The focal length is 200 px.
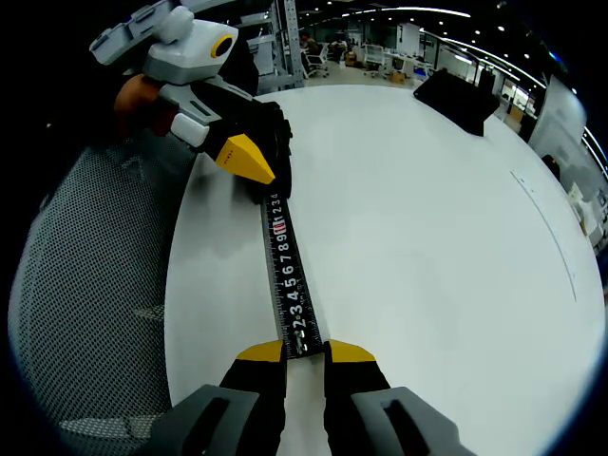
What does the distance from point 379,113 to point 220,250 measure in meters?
0.36

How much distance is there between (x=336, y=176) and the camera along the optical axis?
210mm

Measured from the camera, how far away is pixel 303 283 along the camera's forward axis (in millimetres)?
130

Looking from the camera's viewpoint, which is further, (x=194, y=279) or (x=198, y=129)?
(x=194, y=279)

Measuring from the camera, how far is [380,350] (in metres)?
0.12

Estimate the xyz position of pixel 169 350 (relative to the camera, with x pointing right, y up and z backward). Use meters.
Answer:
(-0.114, -0.091, -0.120)

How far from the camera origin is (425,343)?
0.12 metres

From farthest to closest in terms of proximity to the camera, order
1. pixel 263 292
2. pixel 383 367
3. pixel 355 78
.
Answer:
1. pixel 355 78
2. pixel 263 292
3. pixel 383 367

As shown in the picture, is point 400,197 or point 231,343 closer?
point 231,343

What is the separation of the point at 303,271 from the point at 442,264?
0.12m

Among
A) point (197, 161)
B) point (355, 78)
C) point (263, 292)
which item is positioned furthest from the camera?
point (355, 78)

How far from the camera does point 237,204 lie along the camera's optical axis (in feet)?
0.65

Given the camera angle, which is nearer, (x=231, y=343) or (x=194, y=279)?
(x=231, y=343)

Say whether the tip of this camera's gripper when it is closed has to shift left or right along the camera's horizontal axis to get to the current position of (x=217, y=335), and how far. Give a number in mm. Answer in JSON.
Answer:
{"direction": "left", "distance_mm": 71}

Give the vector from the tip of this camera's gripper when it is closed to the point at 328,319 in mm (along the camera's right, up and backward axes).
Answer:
(11, 6, -8)

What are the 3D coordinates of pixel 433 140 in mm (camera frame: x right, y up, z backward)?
(218, 172, -262)

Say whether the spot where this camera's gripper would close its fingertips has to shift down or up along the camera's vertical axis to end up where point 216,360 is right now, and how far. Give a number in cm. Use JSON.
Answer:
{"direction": "down", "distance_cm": 2.6}

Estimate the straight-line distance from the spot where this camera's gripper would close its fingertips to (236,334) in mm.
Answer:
56

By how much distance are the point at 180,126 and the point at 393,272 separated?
21.2cm

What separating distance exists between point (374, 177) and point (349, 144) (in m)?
0.07

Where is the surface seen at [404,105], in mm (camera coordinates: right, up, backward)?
(229, 315, -351)

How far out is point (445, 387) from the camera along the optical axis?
0.09 metres

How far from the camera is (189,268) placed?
0.16 metres

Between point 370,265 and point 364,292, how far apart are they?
0.02m

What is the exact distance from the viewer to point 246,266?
0.16 metres

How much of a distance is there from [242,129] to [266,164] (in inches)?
1.72

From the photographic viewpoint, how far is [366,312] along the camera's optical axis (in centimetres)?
13.4
